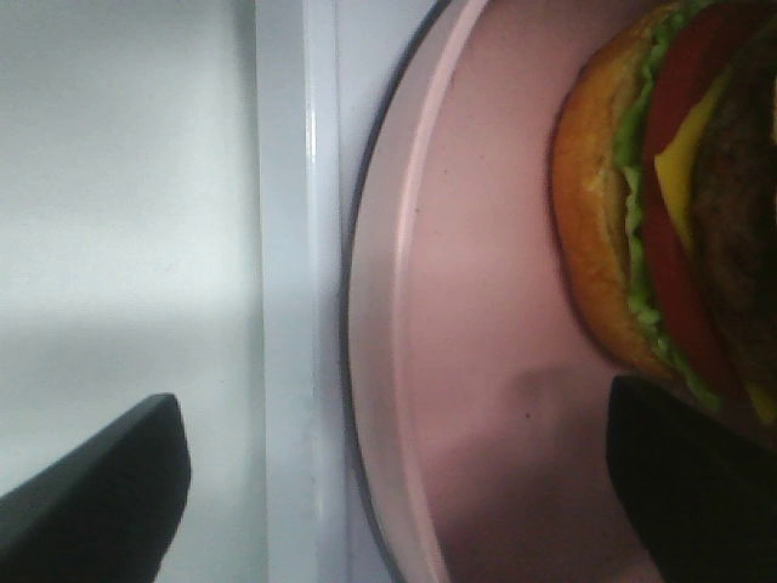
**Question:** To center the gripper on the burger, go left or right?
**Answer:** right

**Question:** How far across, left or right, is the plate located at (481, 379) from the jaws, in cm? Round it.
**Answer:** 2 cm right

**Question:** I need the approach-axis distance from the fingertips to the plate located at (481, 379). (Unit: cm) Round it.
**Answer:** around 4 cm

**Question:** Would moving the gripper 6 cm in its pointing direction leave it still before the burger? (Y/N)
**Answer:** N

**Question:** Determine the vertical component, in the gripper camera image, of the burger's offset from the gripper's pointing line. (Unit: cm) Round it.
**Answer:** 5 cm up

